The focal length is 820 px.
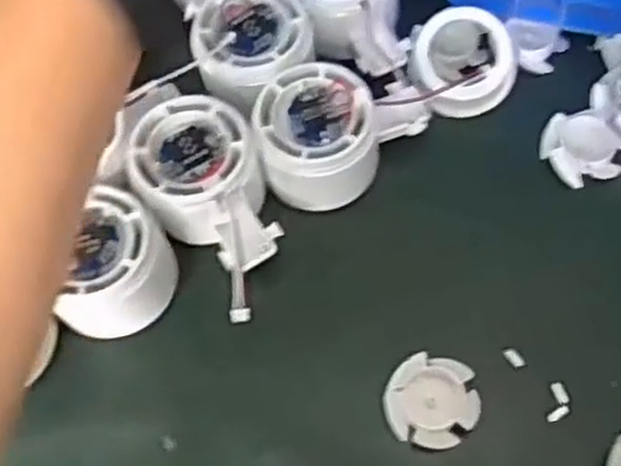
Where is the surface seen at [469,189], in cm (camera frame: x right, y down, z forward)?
(7.9, -2.2, 40.6)

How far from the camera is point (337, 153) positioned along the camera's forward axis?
377 mm

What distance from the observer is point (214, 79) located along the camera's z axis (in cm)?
40.9

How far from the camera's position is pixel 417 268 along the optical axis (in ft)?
1.318

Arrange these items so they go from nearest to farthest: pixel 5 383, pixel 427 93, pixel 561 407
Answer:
pixel 5 383
pixel 561 407
pixel 427 93

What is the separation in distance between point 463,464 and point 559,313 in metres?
0.083

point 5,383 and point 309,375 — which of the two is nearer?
point 5,383

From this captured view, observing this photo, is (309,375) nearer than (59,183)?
No

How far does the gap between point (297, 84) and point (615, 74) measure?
0.557 feet

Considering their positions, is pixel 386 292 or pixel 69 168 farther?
pixel 386 292

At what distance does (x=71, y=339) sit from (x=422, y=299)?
16.6 cm

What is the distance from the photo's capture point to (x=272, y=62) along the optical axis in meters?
0.399

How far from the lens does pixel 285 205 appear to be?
418 millimetres

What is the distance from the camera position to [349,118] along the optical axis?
1.252 ft

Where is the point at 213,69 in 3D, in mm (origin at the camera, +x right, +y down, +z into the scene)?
(-47, -80, 406)

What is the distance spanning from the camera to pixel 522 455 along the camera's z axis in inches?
14.53

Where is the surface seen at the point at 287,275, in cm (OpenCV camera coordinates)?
(-1.1, 2.1, 40.8)

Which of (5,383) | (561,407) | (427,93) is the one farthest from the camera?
(427,93)

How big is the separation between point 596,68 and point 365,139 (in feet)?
0.481

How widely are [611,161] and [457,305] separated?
0.364 feet

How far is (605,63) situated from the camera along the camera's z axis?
432 millimetres

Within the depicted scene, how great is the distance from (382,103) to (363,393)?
144 mm

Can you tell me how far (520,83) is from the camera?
1.434 ft
